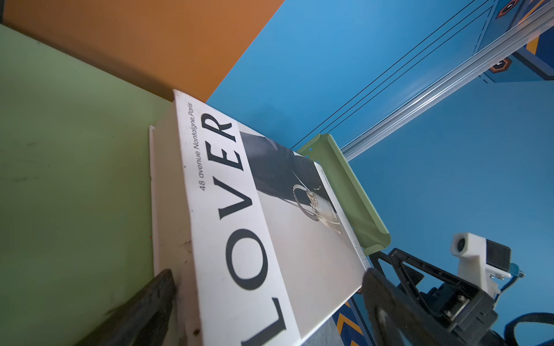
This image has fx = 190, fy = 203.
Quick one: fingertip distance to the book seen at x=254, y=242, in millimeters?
38
